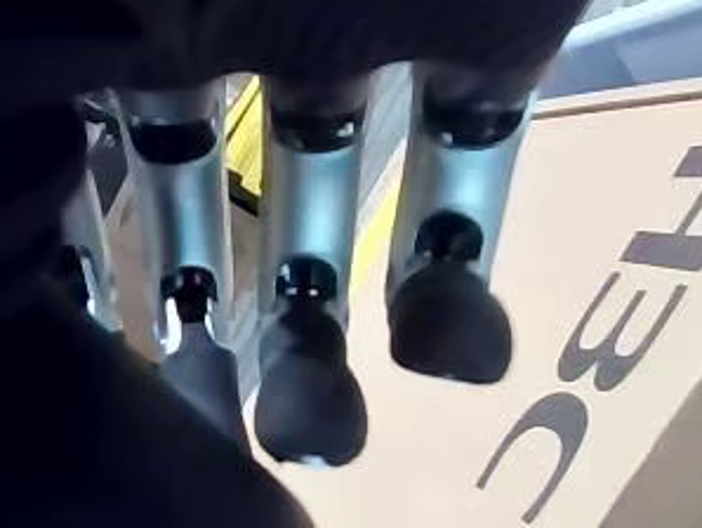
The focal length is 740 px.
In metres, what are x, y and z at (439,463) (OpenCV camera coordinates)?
(0.042, 0.095, 0.364)

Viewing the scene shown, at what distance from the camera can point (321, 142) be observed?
12.0 cm

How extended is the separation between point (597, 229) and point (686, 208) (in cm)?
4.2

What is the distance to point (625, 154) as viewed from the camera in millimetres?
387

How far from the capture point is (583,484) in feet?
0.978

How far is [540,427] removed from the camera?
1.080 ft

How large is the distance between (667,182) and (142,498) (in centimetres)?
32.9

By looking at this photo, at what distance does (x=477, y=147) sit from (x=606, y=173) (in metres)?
0.283

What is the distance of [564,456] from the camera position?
1.022 feet

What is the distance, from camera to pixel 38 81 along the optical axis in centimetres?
6.0

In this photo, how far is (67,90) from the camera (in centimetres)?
6.3

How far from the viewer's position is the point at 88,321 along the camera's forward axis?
75 millimetres

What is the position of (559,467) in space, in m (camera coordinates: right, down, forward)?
(0.081, 0.081, 0.311)

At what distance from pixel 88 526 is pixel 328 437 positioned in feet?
0.175

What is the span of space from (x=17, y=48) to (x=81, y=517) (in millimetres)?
38

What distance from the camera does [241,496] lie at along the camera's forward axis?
7.2 cm

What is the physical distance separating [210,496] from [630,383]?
26.7 cm

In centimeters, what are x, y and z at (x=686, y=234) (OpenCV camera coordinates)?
(12.5, -0.8, 33.0)
